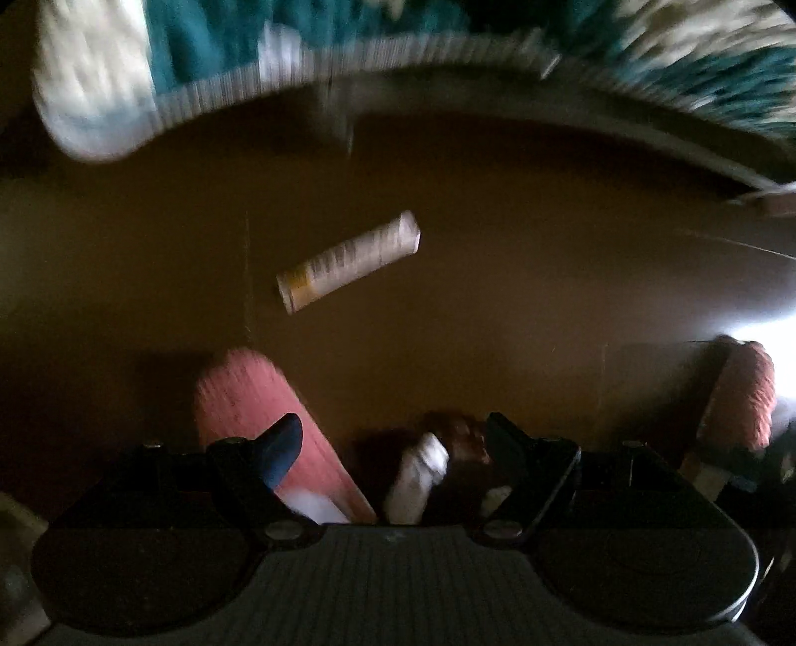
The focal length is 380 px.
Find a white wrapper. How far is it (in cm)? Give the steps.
Location: (348, 261)
Edge pixels: (280, 296), (419, 227)
Size in the image = √((419 − 280)² + (296 − 227)²) = 155 px
True size ≈ 15.3 cm
Distance = focal length × true size ÷ size in the image = 380 × 15.3 ÷ 155 = 37.5 cm
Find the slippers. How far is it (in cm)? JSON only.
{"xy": [239, 397], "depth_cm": 32.3}
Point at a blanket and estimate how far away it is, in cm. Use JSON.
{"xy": [149, 54], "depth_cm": 10.3}
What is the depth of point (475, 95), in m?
0.239
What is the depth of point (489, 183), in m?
0.344
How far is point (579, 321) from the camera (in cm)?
36.5
